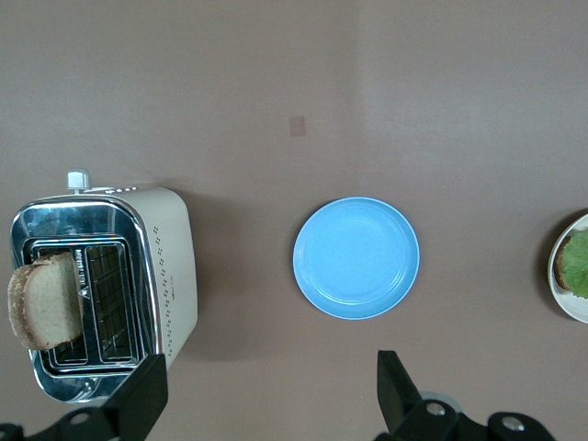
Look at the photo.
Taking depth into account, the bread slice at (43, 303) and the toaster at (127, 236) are 109 mm apart.
